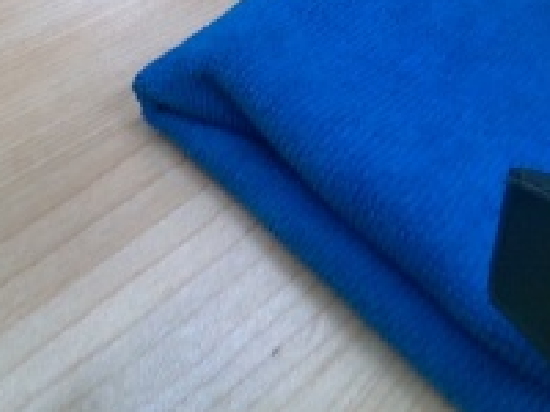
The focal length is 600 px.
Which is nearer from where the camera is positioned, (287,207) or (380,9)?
(287,207)

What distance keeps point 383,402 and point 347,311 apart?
0.85 inches

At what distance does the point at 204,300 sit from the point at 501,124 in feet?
0.290

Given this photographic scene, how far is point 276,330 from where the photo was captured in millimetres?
146

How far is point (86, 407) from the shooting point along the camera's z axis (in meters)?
0.131

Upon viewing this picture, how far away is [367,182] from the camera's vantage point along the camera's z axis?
0.461 ft

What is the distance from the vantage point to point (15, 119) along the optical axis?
0.167 metres

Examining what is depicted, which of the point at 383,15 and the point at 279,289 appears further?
the point at 383,15

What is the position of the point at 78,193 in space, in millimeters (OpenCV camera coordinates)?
(-54, -3, 158)

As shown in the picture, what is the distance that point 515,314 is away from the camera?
0.096 metres

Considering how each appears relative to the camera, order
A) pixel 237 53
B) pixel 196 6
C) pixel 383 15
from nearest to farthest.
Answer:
1. pixel 237 53
2. pixel 383 15
3. pixel 196 6

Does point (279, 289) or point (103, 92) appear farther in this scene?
point (103, 92)

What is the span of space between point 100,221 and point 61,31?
0.075 metres

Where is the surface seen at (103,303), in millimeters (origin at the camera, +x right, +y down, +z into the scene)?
(-42, 24, 143)

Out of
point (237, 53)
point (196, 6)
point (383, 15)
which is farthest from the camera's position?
point (196, 6)

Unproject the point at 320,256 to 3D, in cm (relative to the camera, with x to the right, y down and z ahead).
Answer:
(1.0, 1.2, 14.7)

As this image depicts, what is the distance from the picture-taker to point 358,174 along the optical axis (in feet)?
0.464

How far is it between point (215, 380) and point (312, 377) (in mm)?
22

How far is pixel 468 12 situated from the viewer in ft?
0.611

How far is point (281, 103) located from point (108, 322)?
0.068m

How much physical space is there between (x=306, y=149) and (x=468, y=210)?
3.8 cm

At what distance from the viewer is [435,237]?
0.135 metres

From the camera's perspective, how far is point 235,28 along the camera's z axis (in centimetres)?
15.8
